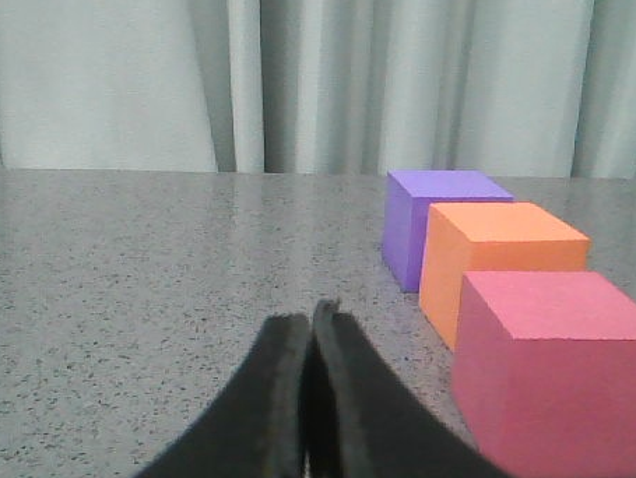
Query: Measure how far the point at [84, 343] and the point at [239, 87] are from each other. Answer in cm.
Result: approximately 34.6 cm
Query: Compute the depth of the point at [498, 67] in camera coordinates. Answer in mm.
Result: approximately 654 mm
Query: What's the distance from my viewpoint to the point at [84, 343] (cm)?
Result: approximately 33.9 cm
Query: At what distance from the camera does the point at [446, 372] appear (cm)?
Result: approximately 32.9 cm
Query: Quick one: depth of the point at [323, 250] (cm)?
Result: approximately 46.8 cm
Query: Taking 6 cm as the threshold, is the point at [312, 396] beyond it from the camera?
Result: yes
